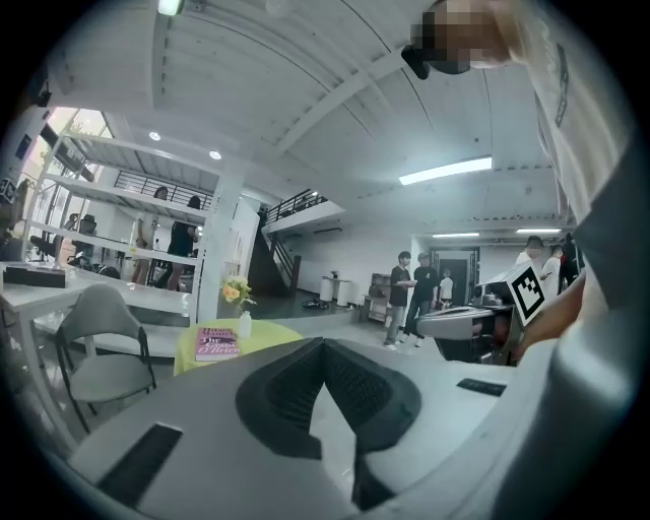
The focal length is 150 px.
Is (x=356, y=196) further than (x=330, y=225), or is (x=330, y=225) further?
(x=330, y=225)

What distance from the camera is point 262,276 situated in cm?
487.1

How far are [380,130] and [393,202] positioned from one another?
6.365ft

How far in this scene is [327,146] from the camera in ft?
6.483

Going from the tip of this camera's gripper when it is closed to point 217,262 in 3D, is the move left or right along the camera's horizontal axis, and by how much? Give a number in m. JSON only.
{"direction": "left", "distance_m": 1.260}

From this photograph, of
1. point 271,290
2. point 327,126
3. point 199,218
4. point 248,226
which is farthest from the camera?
point 271,290

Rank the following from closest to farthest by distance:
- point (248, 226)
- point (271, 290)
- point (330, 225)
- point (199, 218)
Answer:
point (199, 218) → point (248, 226) → point (271, 290) → point (330, 225)

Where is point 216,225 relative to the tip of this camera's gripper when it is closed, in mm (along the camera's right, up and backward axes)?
(-1273, 441, -1441)

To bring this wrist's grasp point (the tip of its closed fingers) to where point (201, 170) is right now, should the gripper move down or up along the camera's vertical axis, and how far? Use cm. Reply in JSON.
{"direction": "up", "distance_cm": 88.7}

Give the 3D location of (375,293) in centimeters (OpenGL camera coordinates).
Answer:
(131.8, -89.6, -386.7)

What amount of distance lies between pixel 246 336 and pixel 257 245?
5.972 m

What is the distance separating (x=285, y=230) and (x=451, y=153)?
5.740m

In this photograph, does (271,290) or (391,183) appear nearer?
(391,183)

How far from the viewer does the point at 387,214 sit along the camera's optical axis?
3875 mm

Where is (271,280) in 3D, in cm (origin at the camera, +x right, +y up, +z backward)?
(-176.6, -72.1, -487.0)

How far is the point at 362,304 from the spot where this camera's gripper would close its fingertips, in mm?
4198

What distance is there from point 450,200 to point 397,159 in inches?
64.69

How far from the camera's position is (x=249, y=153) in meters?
1.743

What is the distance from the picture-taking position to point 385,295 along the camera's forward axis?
3.758 metres

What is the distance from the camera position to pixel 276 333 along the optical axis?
814mm

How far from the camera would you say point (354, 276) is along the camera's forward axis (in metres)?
4.543

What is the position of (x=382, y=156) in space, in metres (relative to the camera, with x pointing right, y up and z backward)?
(0.862, 1.544, -1.979)

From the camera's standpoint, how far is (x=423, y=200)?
9.392 ft

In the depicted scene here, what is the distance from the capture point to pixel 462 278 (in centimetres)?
482.1

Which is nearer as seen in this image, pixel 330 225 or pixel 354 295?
pixel 354 295

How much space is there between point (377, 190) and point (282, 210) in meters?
5.063

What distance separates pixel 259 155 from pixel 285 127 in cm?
56.7
